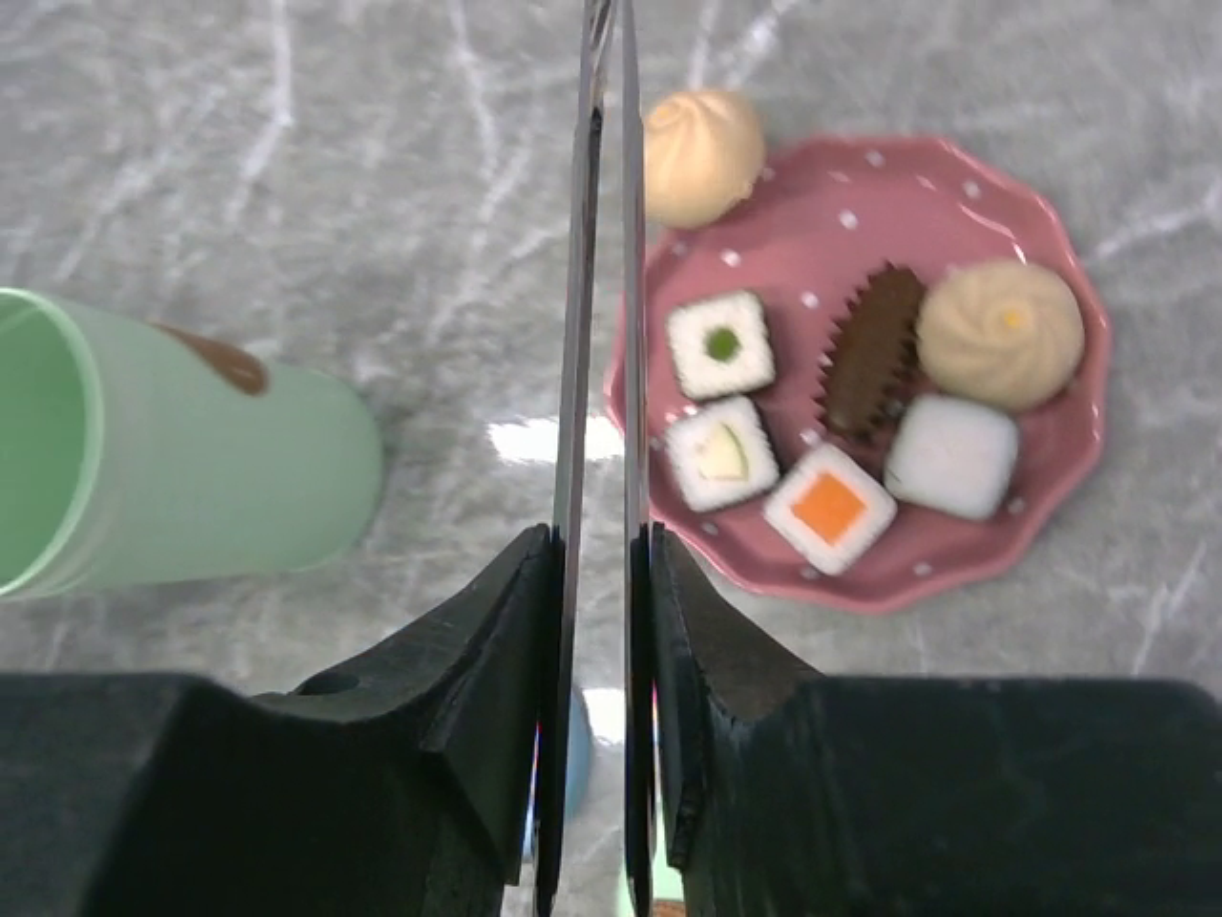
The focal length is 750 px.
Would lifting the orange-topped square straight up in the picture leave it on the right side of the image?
yes
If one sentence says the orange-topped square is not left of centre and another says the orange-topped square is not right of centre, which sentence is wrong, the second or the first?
the second
